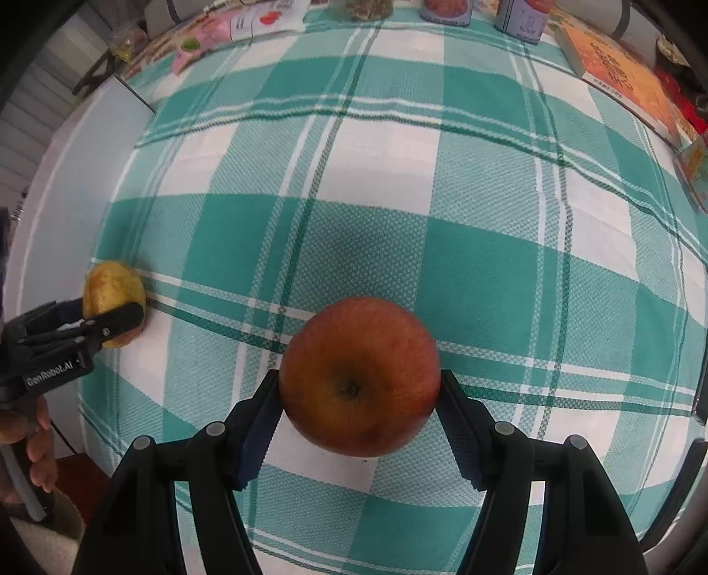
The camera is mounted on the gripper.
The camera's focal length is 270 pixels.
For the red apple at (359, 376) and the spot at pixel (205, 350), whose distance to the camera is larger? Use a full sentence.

As for the red apple at (359, 376) and the spot at pixel (205, 350), the farther away is the spot at pixel (205, 350).

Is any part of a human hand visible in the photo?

Yes, part of a human hand is visible.

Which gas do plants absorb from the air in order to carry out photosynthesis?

Carbon dioxide.

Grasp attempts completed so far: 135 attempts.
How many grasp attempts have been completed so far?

135 attempts.

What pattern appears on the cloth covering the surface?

The cloth bears a checked plaid pattern.

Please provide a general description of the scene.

A black gripper holds a reddish round fruit above a surface covered with a checked cloth. At the left, a second black gripper, held by a hand, grasps a yellowish object. Various packages and containers are placed along the far edge of the cloth.

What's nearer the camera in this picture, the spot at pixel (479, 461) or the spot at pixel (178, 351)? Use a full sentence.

The nearer to the camera, of the spot at pixel (479, 461) and the spot at pixel (178, 351), is the spot at pixel (479, 461).

